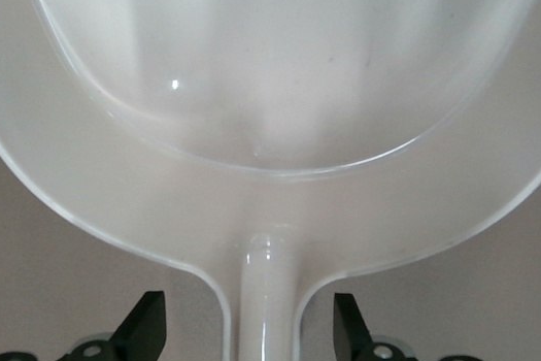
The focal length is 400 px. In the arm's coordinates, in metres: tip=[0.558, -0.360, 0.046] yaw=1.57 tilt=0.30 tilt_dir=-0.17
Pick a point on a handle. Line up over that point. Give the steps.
Handle: pixel (265, 355)
Going straight down, the gripper lands at: (248, 324)
Gap right in the picture: about 0.008 m
Gap up in the picture: about 0.003 m
Picture right, in the arm's axes = (cos(yaw), sin(yaw)) = (cos(1.57), sin(1.57)) = (0.001, 1.000)
Picture up, in the arm's axes = (-sin(yaw), cos(yaw)) = (-1.000, 0.001)
Move = gap right * picture right + gap up * picture up = 0.008 * (0.001, 1.000) + 0.003 * (-1.000, 0.001) = (-0.003, 0.008) m
Target = tip + move = (0.558, -0.360) + (-0.003, 0.008) = (0.555, -0.352) m
Distance to move = sqrt((-0.003)^2 + 0.008^2) = 0.009 m
Already lined up (within 0.02 m)? 0.009 < 0.02, so yes
